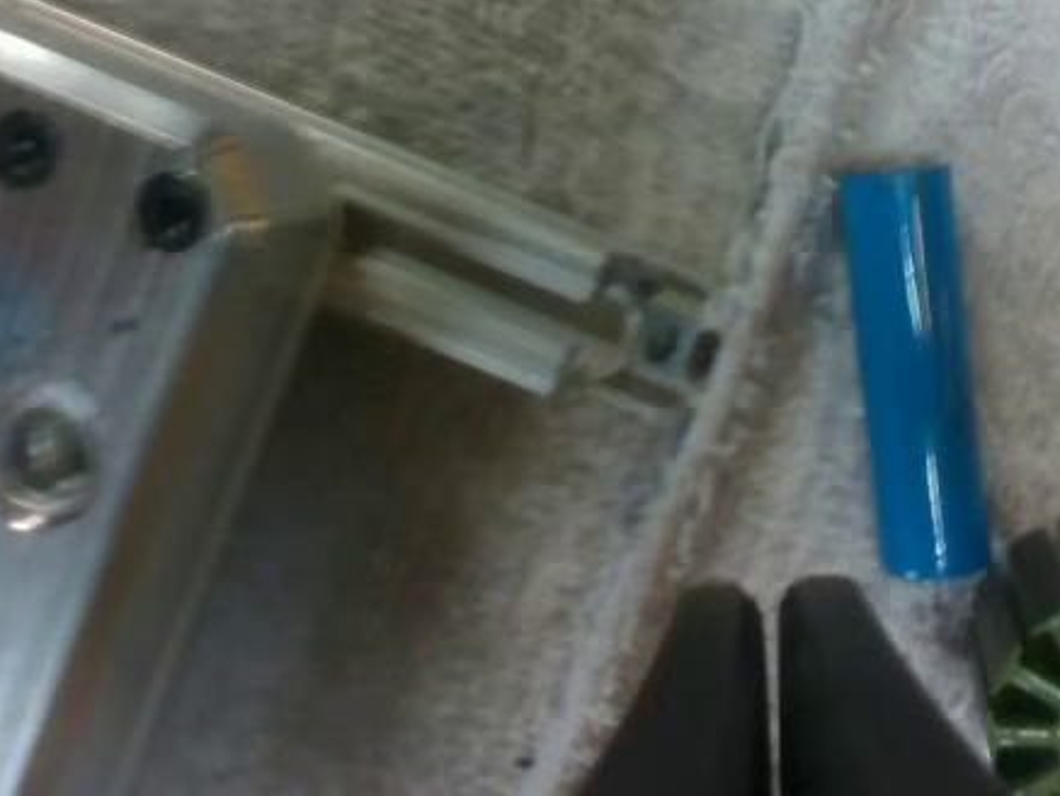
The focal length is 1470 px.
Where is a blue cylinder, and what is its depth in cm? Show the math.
Position in the image: (913, 367)
Edges: (891, 169), (935, 582)
Span in the image = √((935 − 891)² + (582 − 169)²) = 415 px
Real span ≈ 6.5 cm
Depth = focal length × real span ÷ span in the image = 1470 × 6.5 ÷ 415 = 23.0 cm
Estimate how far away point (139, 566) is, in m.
0.207
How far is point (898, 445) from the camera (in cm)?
23.2
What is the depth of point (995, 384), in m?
0.244
